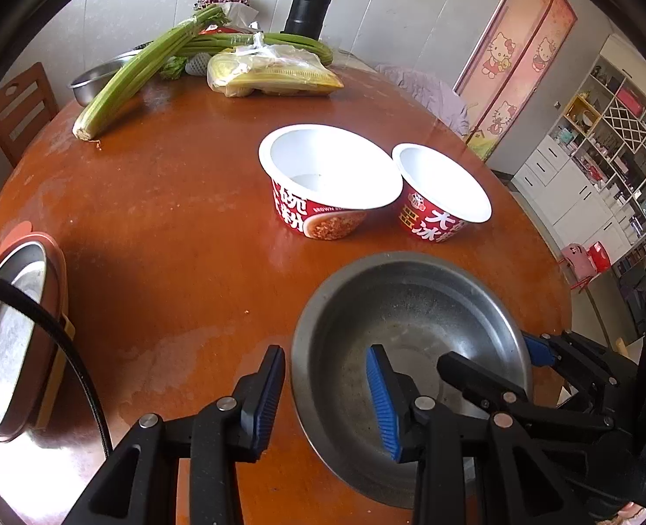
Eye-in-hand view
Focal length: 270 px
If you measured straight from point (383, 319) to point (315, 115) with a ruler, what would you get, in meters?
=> 0.311 m
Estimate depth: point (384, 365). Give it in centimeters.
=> 10.2 cm
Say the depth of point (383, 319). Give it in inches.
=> 6.3 in
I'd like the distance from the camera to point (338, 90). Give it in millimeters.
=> 445 mm
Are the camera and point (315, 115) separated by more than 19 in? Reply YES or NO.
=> NO
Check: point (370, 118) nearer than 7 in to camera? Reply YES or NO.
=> NO
